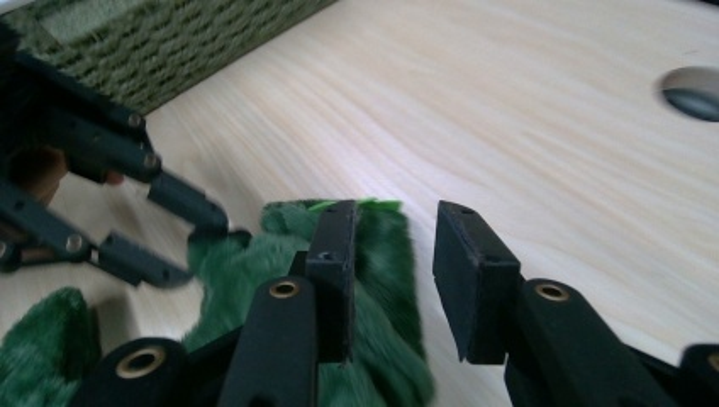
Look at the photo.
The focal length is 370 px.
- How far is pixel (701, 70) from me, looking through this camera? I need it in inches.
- ~9.4 inches
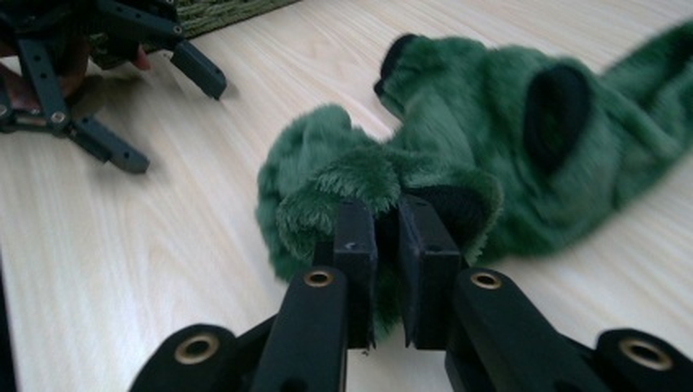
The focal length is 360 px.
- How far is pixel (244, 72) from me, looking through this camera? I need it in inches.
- ~11.2 inches
